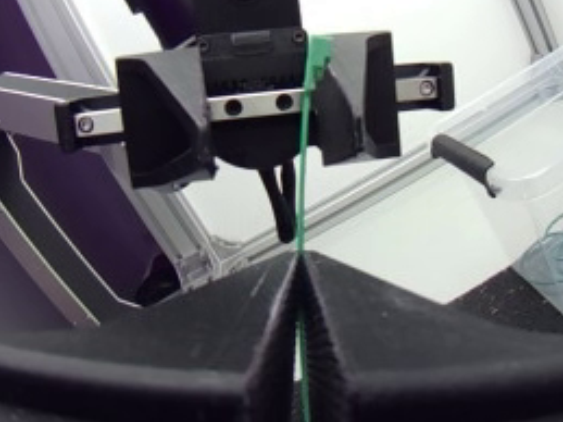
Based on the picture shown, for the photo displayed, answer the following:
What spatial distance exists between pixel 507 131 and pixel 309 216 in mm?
440

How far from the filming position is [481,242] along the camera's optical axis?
578mm

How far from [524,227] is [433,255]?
26.2 cm

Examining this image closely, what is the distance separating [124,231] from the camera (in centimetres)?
220.6

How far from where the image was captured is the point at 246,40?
0.194 meters

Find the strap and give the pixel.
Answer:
(316,55)

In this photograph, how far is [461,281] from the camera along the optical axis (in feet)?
1.748

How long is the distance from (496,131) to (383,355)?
461 mm

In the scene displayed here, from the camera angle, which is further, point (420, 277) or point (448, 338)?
point (420, 277)

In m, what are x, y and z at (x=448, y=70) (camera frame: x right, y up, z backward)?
(0.071, 0.058, -0.194)

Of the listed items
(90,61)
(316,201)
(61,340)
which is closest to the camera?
(61,340)

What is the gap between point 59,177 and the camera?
2.136 metres

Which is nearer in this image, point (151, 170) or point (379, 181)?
point (151, 170)

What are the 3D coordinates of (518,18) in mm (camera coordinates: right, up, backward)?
(432, 338, -774)

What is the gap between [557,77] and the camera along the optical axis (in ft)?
1.451

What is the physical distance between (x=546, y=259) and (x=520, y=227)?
36 millimetres

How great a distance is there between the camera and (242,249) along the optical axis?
0.867 meters

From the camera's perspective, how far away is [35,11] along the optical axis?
691 millimetres
